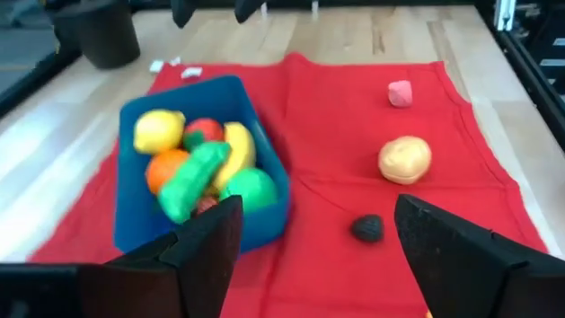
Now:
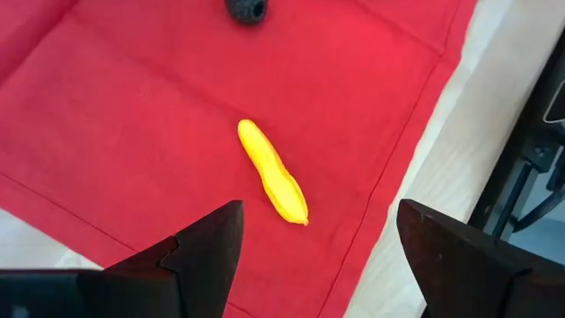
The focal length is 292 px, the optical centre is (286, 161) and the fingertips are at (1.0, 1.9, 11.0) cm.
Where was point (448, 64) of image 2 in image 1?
[513, 190]
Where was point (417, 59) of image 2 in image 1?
[493, 200]
